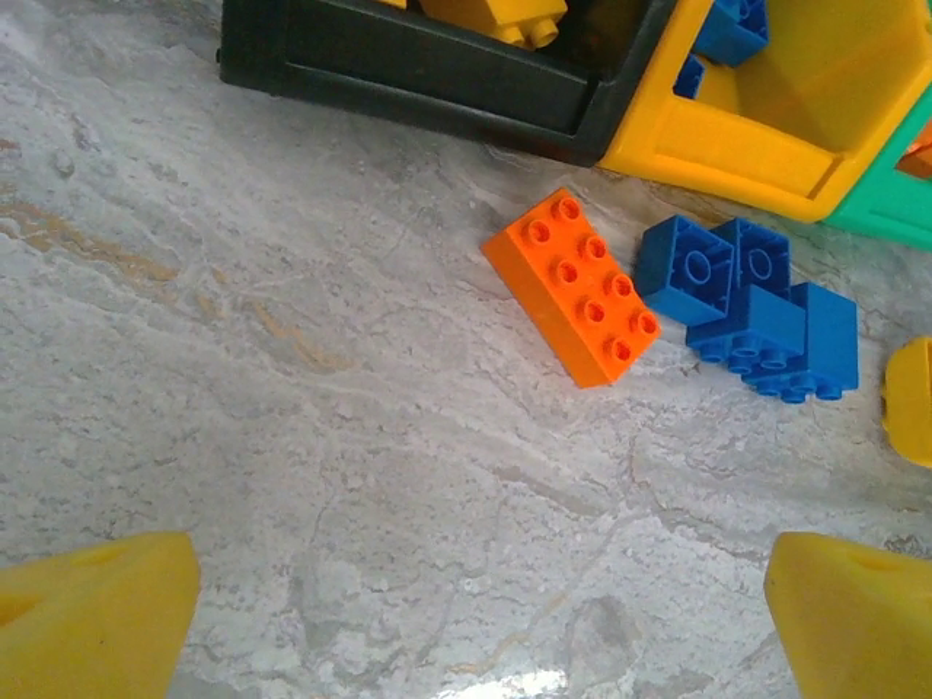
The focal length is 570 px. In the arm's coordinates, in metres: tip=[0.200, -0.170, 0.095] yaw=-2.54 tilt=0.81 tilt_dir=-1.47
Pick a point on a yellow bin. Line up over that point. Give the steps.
Yellow bin: at (778, 134)
Where the gripper would land: (350, 533)
Offset right in the picture ~ 0.142 m
Offset up in the picture ~ 0.143 m
Picture right, in the arm's axes = (cos(yaw), sin(yaw)) = (cos(-2.54), sin(-2.54)) = (-0.824, -0.566)
Picture up, in the arm's axes = (-sin(yaw), cos(yaw)) = (0.566, -0.824)
Move = offset right * picture right + offset up * picture up = 0.142 * (-0.824, -0.566) + 0.143 * (0.566, -0.824) = (-0.036, -0.198) m
Goal = tip + move = (0.200, -0.170) + (-0.036, -0.198) = (0.164, -0.368) m
Distance to move = sqrt((-0.036)**2 + (-0.198)**2) = 0.201 m
Lined up before the move (within 0.02 m)? 0.201 >= 0.02, so no
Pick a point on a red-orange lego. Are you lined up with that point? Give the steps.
Red-orange lego: at (555, 262)
Where the gripper would land: (350, 533)
Offset right in the picture ~ 0.057 m
Offset up in the picture ~ 0.085 m
Picture right, in the arm's axes = (cos(yaw), sin(yaw)) = (cos(-2.54), sin(-2.54)) = (-0.824, -0.566)
Picture up, in the arm's axes = (-sin(yaw), cos(yaw)) = (0.566, -0.824)
Move = offset right * picture right + offset up * picture up = 0.057 * (-0.824, -0.566) + 0.085 * (0.566, -0.824) = (0.001, -0.102) m
Goal = tip + move = (0.200, -0.170) + (0.001, -0.102) = (0.201, -0.272) m
Distance to move = sqrt(0.001**2 + (-0.102)**2) = 0.102 m
Lined up (within 0.02 m)? 0.102 >= 0.02, so no
